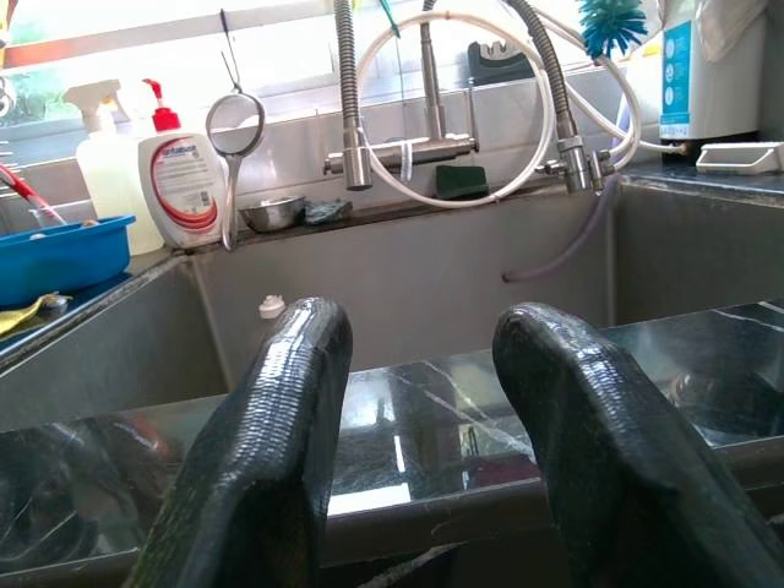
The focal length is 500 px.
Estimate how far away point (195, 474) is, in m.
0.056
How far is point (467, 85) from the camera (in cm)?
64.4
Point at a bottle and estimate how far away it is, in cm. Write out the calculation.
Pixel: (107, 156)
Edges: (83, 177), (137, 162)
Size in pixels = √((137 - 83)² + (177 - 162)²) = 56 px
Actual size ≈ 6.7 cm
Distance from the camera = focal length × actual size / size in pixels = 500 × 6.7 / 56 = 59.8 cm
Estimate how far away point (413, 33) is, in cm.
56.6
